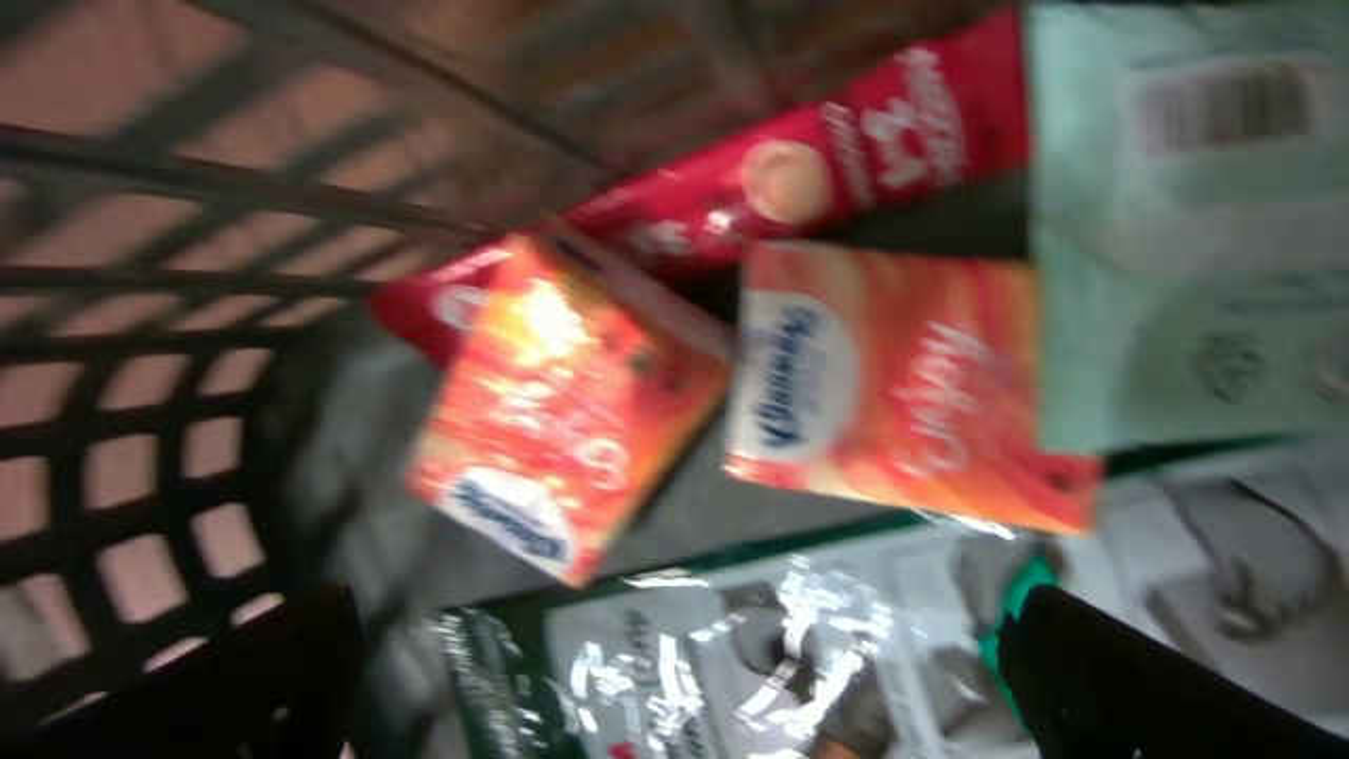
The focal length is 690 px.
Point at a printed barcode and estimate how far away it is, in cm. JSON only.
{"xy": [1229, 106], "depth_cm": 12.1}
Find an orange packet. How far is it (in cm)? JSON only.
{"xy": [882, 401], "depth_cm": 14.0}
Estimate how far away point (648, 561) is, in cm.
18.7
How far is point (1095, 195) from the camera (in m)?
0.128
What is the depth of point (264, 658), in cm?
7.6
